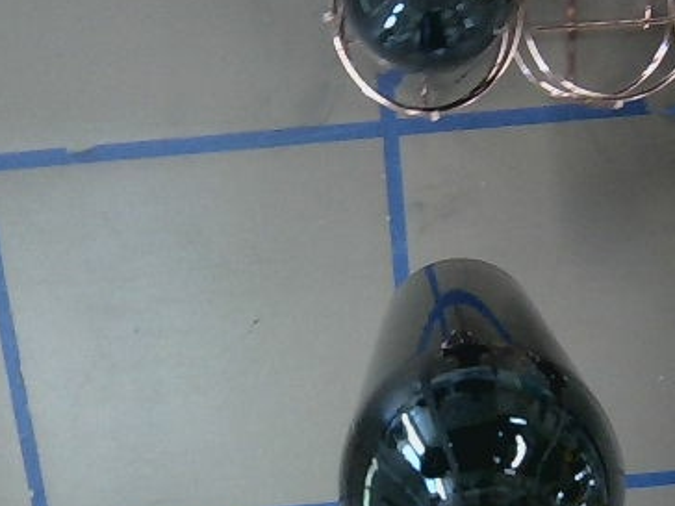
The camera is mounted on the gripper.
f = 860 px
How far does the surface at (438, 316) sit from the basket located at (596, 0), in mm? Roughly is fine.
Around 314mm.
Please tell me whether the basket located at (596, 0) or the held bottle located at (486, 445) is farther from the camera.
The basket, I'd say.
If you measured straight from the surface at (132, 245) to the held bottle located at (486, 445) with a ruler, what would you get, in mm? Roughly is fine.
It comes to 389mm.
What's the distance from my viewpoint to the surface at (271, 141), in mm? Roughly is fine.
Maybe 521mm.
